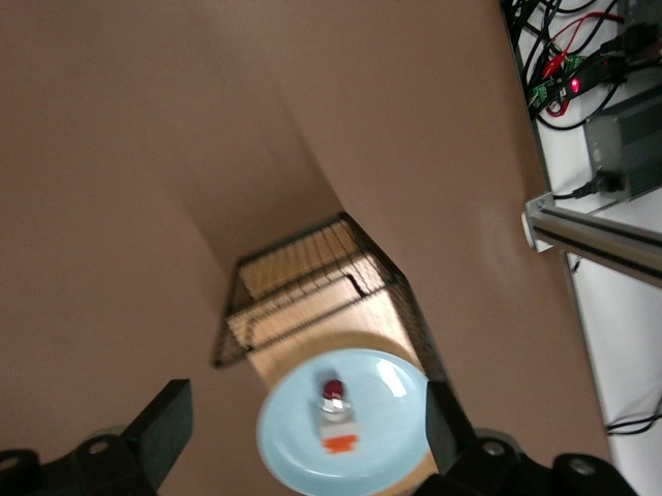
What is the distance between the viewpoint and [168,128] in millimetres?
468

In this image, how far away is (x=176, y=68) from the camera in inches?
17.79

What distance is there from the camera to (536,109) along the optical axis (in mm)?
523

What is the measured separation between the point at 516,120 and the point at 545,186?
0.341 feet

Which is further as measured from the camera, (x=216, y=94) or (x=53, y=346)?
(x=53, y=346)

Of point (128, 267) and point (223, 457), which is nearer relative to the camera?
point (128, 267)

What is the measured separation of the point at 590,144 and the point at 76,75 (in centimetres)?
65.0

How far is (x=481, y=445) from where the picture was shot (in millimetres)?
106

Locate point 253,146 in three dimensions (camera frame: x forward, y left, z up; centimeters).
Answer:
(48.8, 9.8, 13.0)

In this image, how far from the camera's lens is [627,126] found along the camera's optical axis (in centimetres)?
49.5

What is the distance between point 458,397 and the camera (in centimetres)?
63.6

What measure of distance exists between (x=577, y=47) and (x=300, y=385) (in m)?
0.54

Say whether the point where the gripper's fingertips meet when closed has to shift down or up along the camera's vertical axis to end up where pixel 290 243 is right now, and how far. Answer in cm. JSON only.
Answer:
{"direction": "up", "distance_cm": 7.4}

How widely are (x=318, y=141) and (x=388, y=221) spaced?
14.0cm

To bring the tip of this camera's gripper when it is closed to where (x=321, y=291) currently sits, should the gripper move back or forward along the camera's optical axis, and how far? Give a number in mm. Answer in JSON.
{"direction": "forward", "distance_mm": 212}

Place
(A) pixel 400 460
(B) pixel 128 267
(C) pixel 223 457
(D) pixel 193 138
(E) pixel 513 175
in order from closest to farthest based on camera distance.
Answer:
(A) pixel 400 460 → (D) pixel 193 138 → (B) pixel 128 267 → (E) pixel 513 175 → (C) pixel 223 457

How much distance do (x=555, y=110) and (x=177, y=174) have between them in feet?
1.64

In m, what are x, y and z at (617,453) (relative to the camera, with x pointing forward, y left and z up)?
(0.721, -0.513, -0.364)

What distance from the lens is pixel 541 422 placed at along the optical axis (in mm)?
676

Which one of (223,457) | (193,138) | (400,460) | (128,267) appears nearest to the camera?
(400,460)

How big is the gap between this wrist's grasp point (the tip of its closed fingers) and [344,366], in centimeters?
24.6

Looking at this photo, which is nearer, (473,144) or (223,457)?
(473,144)

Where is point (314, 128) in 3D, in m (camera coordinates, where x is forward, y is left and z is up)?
(0.492, 0.024, 0.152)

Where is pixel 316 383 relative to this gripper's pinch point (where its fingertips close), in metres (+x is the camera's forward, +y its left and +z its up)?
(0.244, 0.008, -0.072)

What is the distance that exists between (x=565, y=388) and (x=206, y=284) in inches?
23.57

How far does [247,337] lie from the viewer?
383 millimetres

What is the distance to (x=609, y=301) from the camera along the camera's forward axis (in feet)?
2.07
